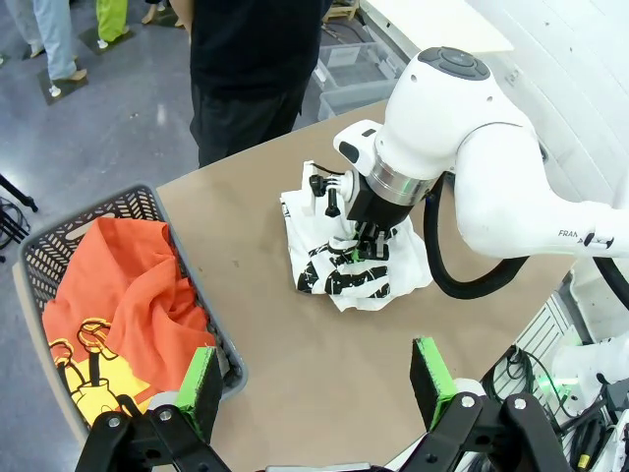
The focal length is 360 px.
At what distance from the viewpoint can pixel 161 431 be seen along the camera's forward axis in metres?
0.086

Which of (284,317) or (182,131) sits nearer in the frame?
(284,317)

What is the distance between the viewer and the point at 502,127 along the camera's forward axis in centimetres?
26.9

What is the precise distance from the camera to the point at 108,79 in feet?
5.522

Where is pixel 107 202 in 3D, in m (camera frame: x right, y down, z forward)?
(-0.279, -0.048, 0.429)

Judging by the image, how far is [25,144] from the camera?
55.94 inches

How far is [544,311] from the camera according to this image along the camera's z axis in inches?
32.62

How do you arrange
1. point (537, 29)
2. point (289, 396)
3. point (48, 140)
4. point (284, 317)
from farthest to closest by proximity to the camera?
point (48, 140) > point (537, 29) > point (284, 317) > point (289, 396)

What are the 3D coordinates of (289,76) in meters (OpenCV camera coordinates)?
(-0.052, -0.371, 0.764)

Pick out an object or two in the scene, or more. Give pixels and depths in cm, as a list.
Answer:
- shirt (403, 275): 55.6 cm

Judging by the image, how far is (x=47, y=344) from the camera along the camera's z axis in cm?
33.4

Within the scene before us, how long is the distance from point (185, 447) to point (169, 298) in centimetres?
35.5

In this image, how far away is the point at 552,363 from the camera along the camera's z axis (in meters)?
0.764

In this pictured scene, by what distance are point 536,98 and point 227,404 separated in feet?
6.596

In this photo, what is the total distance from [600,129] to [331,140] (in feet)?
5.145

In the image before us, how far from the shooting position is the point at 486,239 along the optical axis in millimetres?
269

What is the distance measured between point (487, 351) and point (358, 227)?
0.367 m
